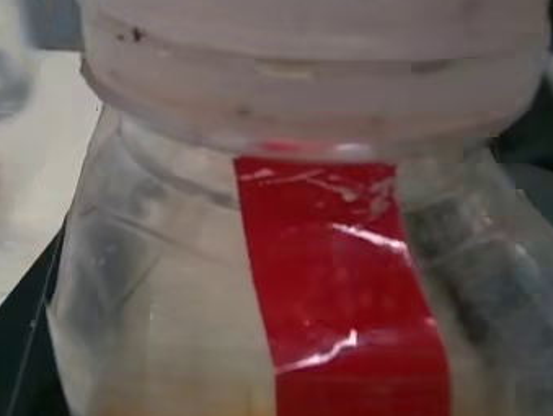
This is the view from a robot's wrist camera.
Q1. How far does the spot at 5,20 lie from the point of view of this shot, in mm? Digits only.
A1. 279

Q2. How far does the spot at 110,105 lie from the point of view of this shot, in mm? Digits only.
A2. 60

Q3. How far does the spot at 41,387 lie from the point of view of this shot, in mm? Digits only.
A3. 61

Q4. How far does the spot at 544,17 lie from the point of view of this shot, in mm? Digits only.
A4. 62

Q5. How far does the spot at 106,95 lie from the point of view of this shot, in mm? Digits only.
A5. 59

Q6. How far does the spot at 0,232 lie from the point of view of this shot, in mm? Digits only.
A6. 374

